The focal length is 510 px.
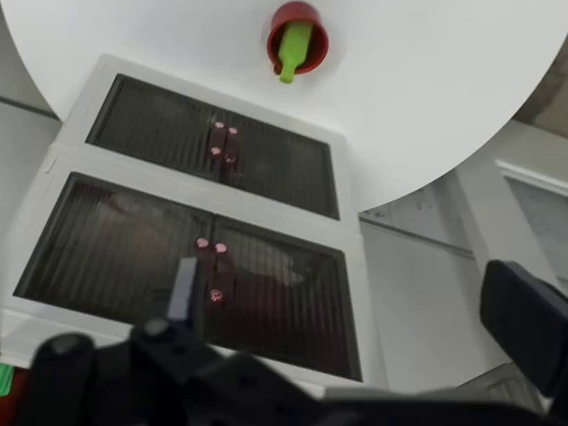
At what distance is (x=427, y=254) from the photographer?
54.18 inches

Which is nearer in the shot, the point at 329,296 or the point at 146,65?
the point at 329,296

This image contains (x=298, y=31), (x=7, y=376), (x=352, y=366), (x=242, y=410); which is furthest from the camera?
(x=298, y=31)

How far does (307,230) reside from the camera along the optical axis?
76.2 cm

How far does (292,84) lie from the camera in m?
0.93

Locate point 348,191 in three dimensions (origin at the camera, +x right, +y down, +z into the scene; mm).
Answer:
(108, -36, 876)

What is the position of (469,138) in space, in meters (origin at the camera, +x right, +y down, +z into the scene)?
(0.343, -0.138, 0.974)

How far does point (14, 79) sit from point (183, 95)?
0.67m

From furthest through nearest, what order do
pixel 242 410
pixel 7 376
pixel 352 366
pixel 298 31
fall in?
pixel 298 31, pixel 352 366, pixel 7 376, pixel 242 410

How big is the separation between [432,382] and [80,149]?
2.783 ft

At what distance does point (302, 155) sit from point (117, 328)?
48.7cm

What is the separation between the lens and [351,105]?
3.116 ft

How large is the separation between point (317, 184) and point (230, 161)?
15.4cm

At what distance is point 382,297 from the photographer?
3.976 feet

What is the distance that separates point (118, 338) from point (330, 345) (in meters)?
0.26

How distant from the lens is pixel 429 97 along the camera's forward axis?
36.48 inches

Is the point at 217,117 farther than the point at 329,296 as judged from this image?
Yes

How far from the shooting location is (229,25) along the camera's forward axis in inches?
33.93

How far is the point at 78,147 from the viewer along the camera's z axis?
70.6cm

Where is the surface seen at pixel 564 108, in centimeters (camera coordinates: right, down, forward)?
(94.4, -35.1, 179.9)

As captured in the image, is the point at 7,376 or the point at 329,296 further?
the point at 329,296

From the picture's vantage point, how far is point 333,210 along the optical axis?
2.706ft

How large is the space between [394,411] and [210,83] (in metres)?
0.90
